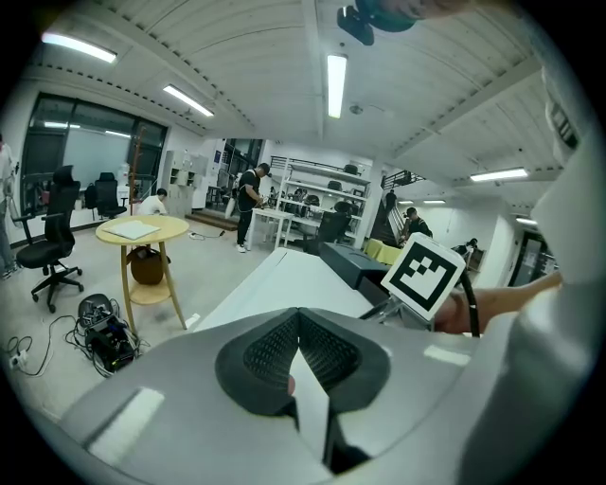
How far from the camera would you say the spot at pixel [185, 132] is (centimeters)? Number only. 294.5
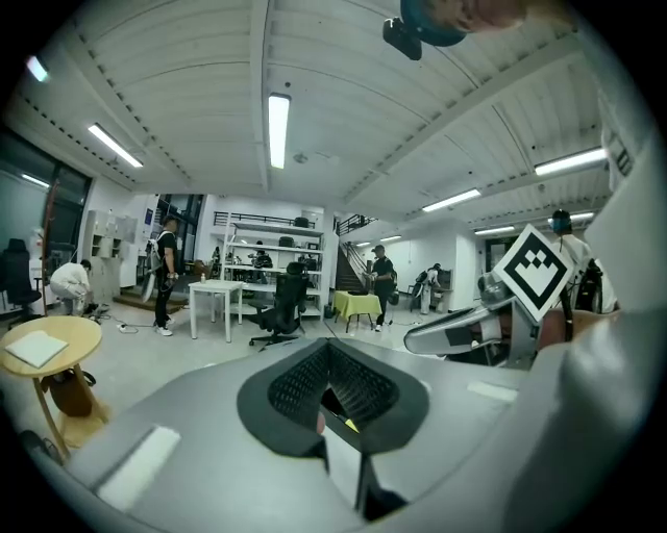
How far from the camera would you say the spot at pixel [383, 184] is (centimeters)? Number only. 304.0
